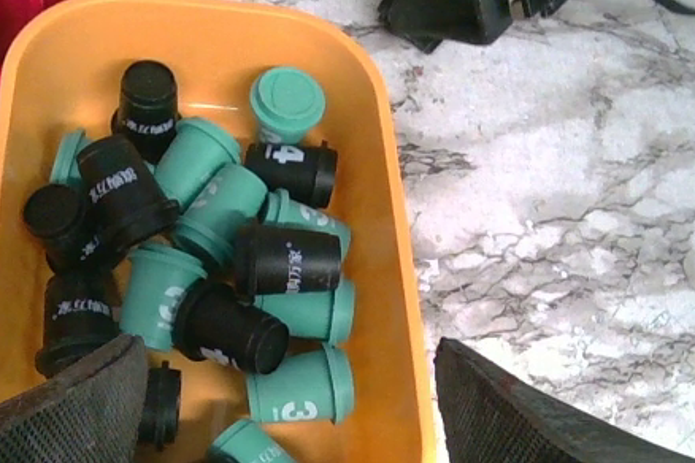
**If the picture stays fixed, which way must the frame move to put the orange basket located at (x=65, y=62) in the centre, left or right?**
Left

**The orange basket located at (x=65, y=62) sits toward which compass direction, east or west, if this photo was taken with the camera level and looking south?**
East

